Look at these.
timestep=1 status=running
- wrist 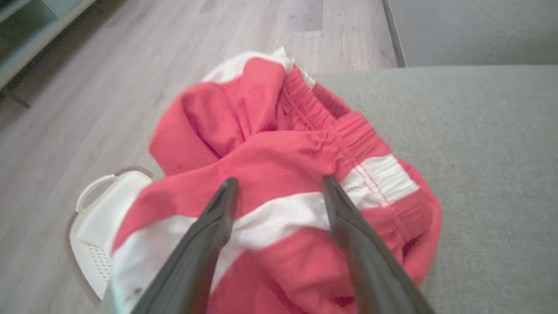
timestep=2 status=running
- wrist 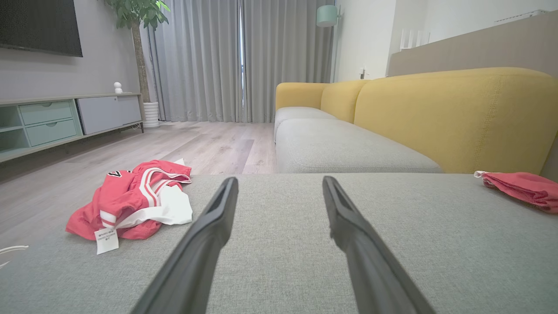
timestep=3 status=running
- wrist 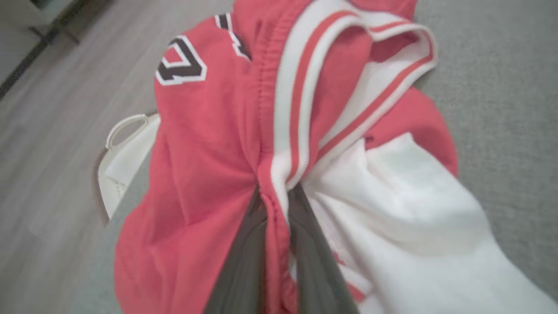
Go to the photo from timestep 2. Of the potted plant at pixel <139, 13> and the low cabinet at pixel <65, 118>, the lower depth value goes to the low cabinet.
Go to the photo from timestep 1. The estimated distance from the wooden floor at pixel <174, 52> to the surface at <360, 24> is 0.905 m.
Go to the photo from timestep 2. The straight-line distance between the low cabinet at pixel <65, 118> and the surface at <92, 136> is 0.911 m.
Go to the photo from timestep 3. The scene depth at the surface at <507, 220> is 0.088 m.
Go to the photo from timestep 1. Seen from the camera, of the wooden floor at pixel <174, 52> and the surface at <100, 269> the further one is the wooden floor at pixel <174, 52>.
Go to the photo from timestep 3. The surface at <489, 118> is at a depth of 0.107 m.
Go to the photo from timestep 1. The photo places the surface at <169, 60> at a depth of 1.033 m.
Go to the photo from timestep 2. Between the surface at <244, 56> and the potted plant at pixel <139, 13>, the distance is 1.487 m.
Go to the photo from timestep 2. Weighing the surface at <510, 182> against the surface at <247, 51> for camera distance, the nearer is the surface at <510, 182>.
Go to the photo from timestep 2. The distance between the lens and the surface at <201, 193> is 0.416 m.
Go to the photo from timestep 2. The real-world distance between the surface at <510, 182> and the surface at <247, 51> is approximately 3.701 m.
